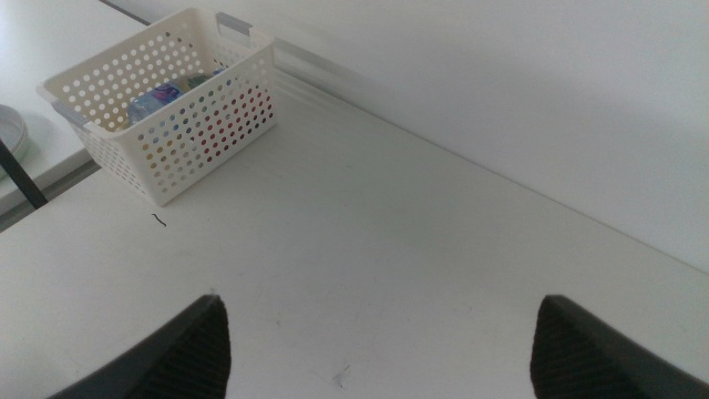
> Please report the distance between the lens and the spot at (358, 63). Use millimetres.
Approx. 764 millimetres.
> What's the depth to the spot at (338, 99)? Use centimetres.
Approx. 84.6 centimetres.
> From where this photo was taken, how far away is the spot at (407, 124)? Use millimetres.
Approx. 776 millimetres.
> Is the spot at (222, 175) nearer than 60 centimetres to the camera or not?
No.
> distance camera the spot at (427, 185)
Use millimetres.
Approx. 703 millimetres.
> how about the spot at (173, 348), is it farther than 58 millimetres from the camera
Yes.
